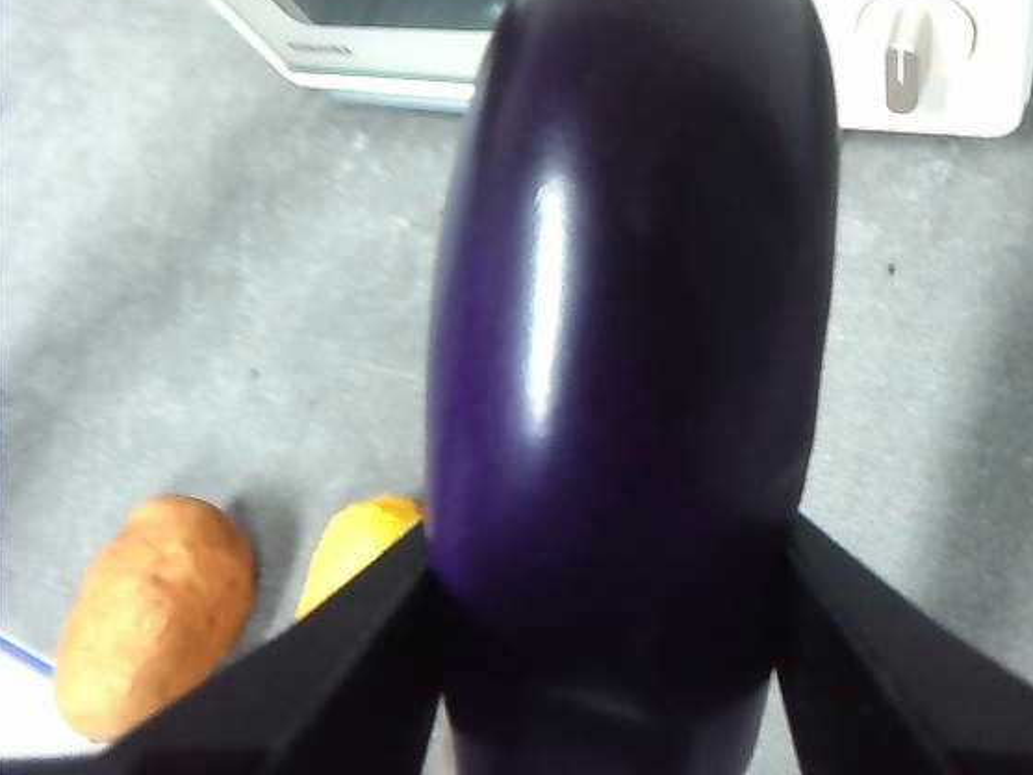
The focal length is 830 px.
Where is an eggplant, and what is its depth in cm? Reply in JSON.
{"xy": [638, 245], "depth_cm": 7.6}
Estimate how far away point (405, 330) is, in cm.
39.7
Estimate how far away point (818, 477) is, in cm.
30.0
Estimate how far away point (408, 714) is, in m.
0.094
